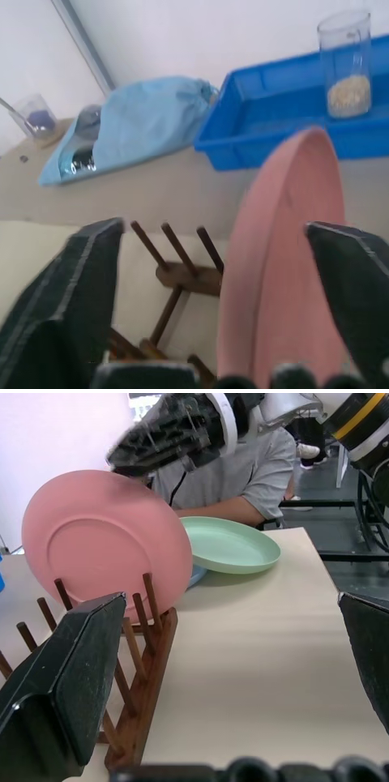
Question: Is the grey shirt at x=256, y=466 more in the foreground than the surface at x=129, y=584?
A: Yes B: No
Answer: B

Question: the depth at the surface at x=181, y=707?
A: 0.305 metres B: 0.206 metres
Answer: A

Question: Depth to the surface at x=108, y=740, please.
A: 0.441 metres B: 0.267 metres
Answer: B

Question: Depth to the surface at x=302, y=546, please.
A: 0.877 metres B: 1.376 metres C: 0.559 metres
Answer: C

